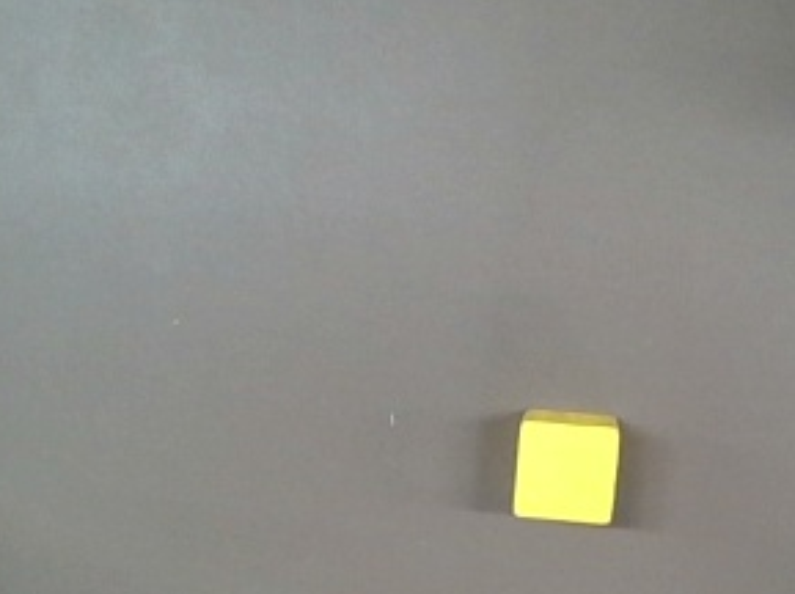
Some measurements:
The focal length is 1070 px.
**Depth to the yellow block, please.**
53.3 cm

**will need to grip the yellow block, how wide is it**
4.9 cm

